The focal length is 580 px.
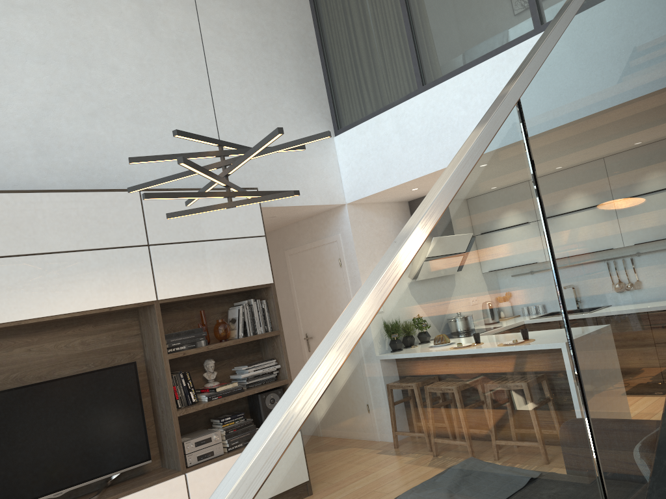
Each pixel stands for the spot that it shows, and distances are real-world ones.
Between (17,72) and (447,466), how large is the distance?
4.30 meters

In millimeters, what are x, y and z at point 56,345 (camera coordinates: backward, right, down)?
(-3816, -1831, 639)

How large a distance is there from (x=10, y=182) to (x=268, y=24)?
2.92 meters

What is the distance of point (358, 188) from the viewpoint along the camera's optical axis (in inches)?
224

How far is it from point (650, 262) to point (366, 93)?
15.2ft

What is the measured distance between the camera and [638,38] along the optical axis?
4.76ft

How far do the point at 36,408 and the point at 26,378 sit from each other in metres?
0.23

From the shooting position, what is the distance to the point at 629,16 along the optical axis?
1.44 m

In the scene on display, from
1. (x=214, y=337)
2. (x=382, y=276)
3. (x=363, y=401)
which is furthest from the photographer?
(x=214, y=337)

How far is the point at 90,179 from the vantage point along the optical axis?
419 cm

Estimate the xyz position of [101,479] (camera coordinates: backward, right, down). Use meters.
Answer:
(-3.71, -1.49, 1.48)

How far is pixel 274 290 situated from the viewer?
15.3ft

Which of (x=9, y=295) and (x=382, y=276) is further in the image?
(x=9, y=295)

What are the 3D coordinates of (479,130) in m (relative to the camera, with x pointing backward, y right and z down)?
(-0.89, 0.22, -0.18)

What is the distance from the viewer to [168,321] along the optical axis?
4.36 meters

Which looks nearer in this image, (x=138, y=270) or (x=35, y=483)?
(x=35, y=483)

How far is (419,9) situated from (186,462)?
412 cm

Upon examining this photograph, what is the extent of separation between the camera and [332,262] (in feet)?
19.9

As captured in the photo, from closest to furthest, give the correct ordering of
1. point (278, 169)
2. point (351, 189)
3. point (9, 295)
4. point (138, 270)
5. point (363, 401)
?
point (363, 401) < point (9, 295) < point (138, 270) < point (278, 169) < point (351, 189)

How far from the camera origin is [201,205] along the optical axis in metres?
4.35

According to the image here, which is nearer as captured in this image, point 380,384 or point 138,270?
point 380,384

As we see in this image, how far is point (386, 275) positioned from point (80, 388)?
11.8 feet

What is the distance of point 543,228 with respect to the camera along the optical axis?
3.14 feet
